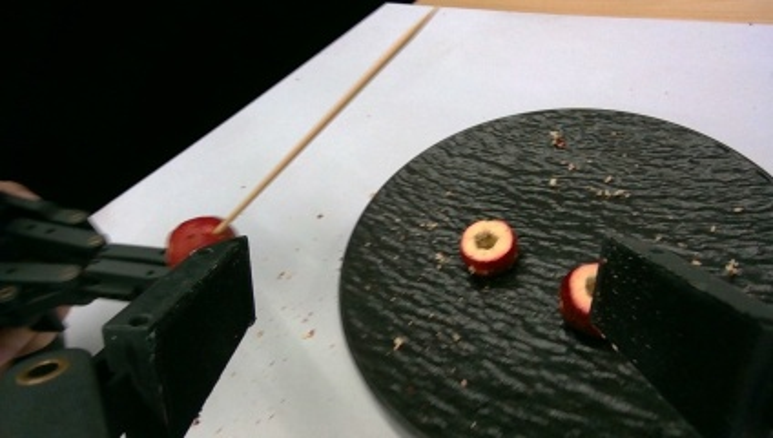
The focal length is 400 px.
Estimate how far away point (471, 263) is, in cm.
20.0
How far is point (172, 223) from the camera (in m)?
0.372
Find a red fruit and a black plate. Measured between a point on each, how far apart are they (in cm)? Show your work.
Red fruit: at (578, 283), depth ≈ 16.7 cm
Black plate: at (493, 373), depth ≈ 17.2 cm
Gap in the image plane ≈ 5.3 cm
Depth gap = 17.2 - 16.7 = 0.5 cm
Distance = sqrt(gap in the image plane^2 + depth gap^2) = sqrt(5.3^2 + 0.5^2) = 5.3 cm
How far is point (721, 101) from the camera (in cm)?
23.7
